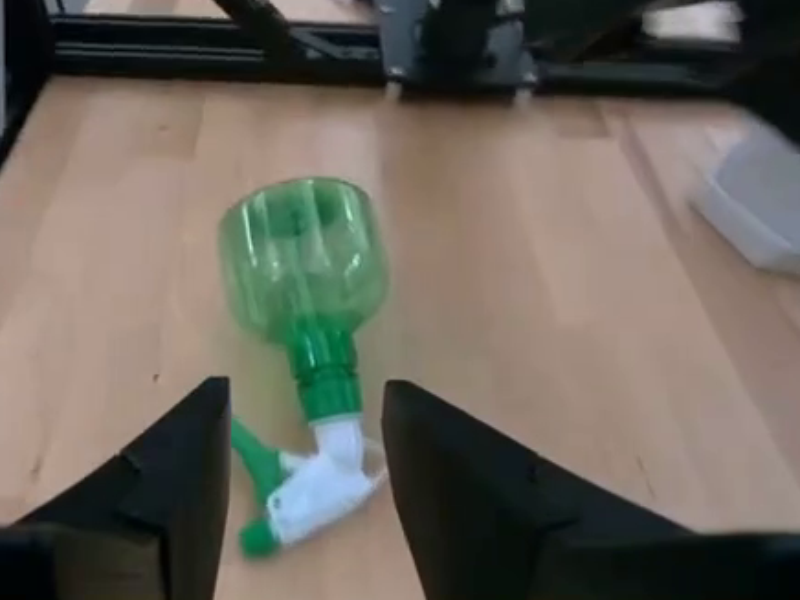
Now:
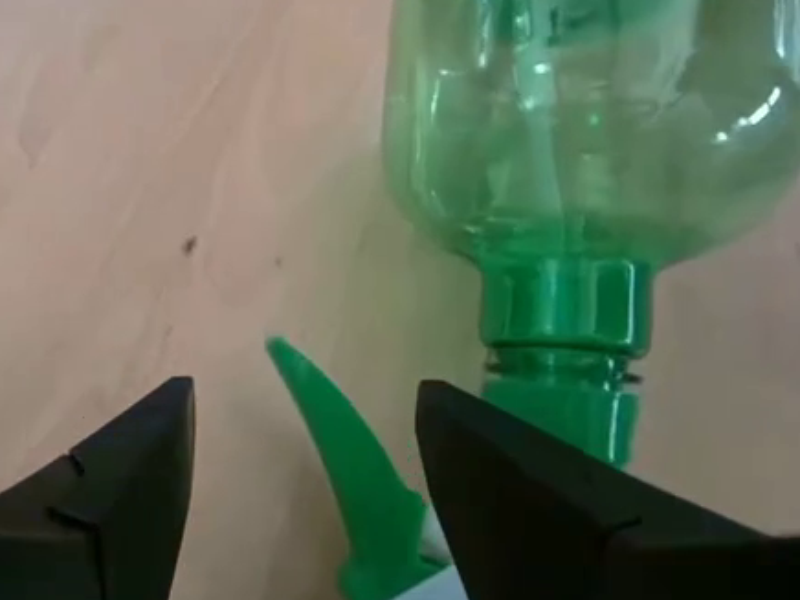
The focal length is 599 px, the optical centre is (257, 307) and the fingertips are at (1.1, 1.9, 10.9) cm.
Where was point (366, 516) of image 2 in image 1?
[254, 462]
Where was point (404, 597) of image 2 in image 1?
[277, 491]
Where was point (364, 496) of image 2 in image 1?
[254, 458]
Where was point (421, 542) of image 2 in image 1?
[280, 467]
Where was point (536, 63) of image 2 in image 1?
[272, 261]
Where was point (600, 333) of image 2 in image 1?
[332, 360]
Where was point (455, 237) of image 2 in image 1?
[271, 333]
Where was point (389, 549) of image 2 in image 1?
[269, 476]
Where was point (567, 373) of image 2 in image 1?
[326, 379]
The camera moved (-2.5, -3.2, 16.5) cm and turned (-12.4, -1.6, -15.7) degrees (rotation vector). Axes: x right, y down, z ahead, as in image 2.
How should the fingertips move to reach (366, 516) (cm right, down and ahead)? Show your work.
Same point in image 1: (254, 462)
Lens distortion: small
Corrected for the turn = (254, 462) rotated by (12.4, 1.6, 15.7) degrees = (247, 326)
Shift in y = 326 - 516 = -190 px
Pixels from centre = 326 - 307 = 19 px
Depth = (focal length * move down - pixels from centre * move ahead) / shift = (599 * (-3.2) - 19 * 16.5) / (-190) = (-1916.8 - 313.5) / (-190) = -2230.3 / (-190) = 11.7 cm
Right of the camera = (x - centre x) * depth / focal length = (366 - 257) * 11.7 / 599 = 2.1 cm
Down from the camera = (y - centre y) * depth / focal length = (516 - 307) * 11.7 / 599 = 4.1 cm
From the fingertips = (right, down, depth) - fingertips = (2.1, 4.1, 11.7) - (1.1, 1.9, 10.9) = (1.0, 2.2, 0.8) cm
Between the fingers? no
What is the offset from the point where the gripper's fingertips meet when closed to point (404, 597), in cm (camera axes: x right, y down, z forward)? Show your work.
Same point in image 1: (277, 491)
Lens distortion: small
Corrected for the turn = (277, 491) rotated by (12.4, 1.6, 15.7) degrees = (261, 358)
Shift in y = 358 - 597 = -239 px
Pixels from centre = 358 - 307 = 51 px
Depth = (focal length * move down - pixels from centre * move ahead) / shift = (599 * (-3.2) - 51 * 16.5) / (-239) = (-1916.8 - 841.5) / (-239) = -2758.3 / (-239) = 11.5 cm
Right of the camera = (x - centre x) * depth / focal length = (404 - 257) * 11.5 / 599 = 2.8 cm
Down from the camera = (y - centre y) * depth / focal length = (597 - 307) * 11.5 / 599 = 5.6 cm
From the fingertips = (right, down, depth) - fingertips = (2.8, 5.6, 11.5) - (1.1, 1.9, 10.9) = (1.7, 3.7, 0.6) cm
Between the fingers? no
